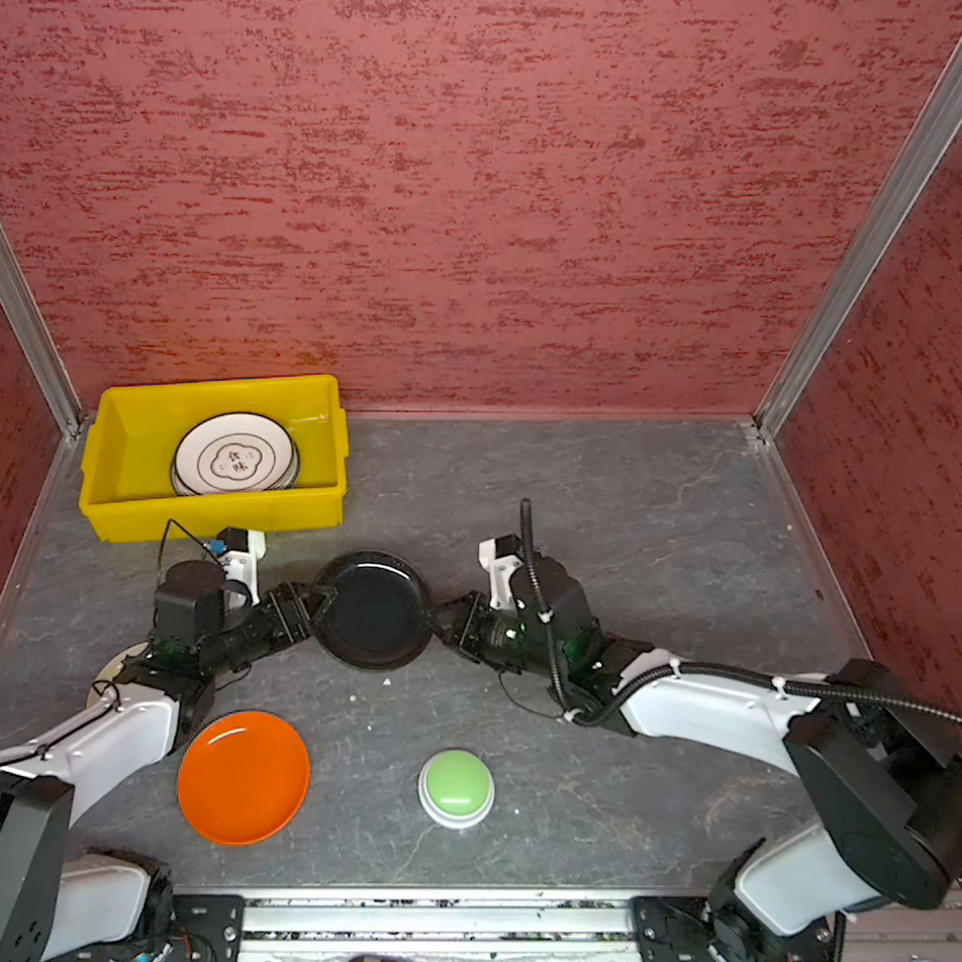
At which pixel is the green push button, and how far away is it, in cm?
(456, 788), 83.3 cm
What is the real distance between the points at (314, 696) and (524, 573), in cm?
35.7
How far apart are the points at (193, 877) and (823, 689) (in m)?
0.65
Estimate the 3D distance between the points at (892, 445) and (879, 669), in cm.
63.8
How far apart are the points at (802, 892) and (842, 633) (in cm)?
55.8
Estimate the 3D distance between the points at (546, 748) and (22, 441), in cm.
88.4
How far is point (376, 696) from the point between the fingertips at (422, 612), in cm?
14.1
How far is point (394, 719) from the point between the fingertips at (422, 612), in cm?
14.6
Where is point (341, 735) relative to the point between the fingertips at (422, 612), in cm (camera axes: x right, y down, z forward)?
-9.9, 15.4, 2.2
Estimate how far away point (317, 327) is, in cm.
114.1
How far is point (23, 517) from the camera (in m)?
1.14
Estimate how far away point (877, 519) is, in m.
1.01
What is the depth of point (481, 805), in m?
0.82
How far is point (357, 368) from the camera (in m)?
1.20
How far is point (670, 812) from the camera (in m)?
0.84
